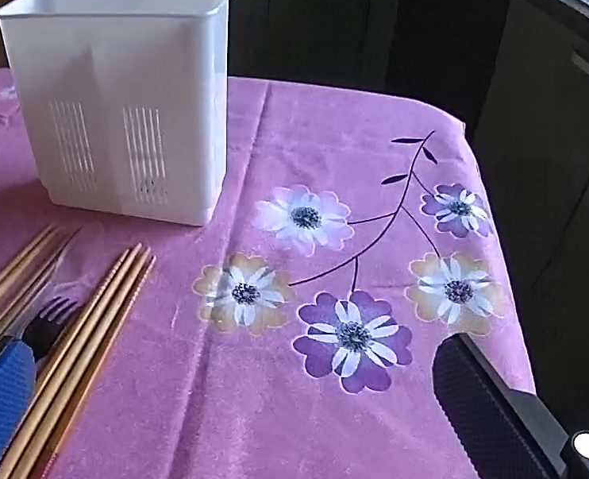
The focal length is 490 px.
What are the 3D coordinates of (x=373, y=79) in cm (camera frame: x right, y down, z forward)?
(32.5, -62.9, 185.9)

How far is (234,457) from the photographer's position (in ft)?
0.755

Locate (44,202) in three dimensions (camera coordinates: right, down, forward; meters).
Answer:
(-0.196, -0.027, 0.349)

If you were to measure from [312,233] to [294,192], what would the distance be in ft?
0.151

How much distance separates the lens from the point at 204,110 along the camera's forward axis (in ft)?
0.914

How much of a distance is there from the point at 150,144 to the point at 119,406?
0.529 feet

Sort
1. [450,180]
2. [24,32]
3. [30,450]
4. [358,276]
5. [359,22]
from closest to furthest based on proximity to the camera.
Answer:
[30,450], [24,32], [358,276], [450,180], [359,22]

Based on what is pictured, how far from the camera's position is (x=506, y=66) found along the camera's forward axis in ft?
3.252

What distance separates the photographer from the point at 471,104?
1176 mm

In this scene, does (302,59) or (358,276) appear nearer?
(358,276)

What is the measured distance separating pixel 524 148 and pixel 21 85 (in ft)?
3.209

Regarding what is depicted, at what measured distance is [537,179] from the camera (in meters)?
0.938

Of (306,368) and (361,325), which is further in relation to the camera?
(361,325)

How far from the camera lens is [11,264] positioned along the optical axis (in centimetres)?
29.9

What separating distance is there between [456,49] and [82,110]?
1164 mm

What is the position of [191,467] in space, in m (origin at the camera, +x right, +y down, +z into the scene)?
(-0.048, 0.115, 0.223)

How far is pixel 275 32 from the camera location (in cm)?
180.7

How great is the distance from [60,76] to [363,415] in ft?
0.878

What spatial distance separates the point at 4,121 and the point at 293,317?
0.367m

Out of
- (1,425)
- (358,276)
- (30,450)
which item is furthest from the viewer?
(358,276)

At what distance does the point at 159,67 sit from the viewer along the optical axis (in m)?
0.256

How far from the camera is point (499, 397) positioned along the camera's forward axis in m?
0.087

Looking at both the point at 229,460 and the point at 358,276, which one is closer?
the point at 229,460
